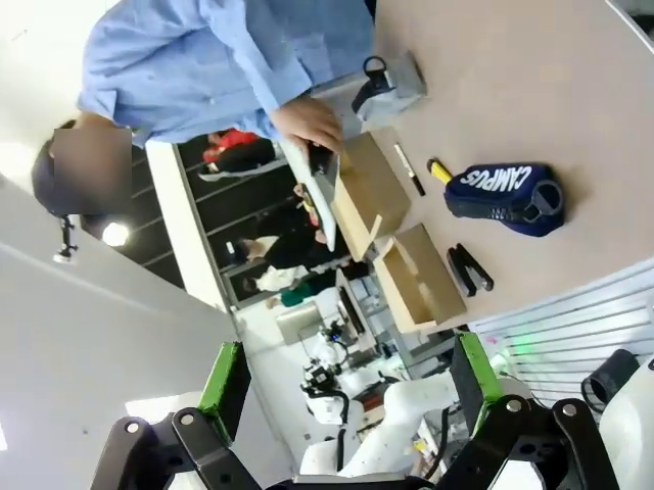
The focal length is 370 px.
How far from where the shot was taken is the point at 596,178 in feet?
1.096

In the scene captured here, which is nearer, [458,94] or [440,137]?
[458,94]

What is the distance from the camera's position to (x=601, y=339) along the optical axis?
0.576 metres

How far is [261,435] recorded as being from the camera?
4.920 meters

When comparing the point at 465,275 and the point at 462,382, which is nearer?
the point at 462,382

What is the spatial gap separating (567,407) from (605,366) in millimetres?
636

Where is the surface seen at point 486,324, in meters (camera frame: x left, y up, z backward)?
(-0.493, -0.221, -1.065)

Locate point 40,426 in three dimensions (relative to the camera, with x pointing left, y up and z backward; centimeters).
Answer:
(137.9, -83.7, -126.7)

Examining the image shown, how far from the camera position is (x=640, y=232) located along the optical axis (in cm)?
29.5

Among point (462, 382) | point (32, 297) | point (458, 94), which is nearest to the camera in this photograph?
point (462, 382)

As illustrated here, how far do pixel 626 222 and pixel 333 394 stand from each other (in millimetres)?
1102

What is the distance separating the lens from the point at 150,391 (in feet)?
8.533

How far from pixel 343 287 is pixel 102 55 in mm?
2268

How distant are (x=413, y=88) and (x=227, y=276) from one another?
6.284 metres

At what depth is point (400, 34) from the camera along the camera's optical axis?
1.931ft

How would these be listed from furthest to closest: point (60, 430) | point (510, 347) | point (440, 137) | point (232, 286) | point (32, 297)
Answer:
1. point (232, 286)
2. point (32, 297)
3. point (60, 430)
4. point (510, 347)
5. point (440, 137)

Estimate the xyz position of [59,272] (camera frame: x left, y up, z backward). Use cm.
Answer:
(175.3, -12.9, -200.8)

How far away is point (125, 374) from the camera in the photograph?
2339 mm

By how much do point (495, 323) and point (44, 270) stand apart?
2393 millimetres

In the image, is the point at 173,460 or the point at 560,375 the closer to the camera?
the point at 173,460

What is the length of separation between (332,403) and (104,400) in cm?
163.2

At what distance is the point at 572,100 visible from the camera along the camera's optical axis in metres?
0.319

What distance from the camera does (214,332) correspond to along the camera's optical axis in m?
5.152
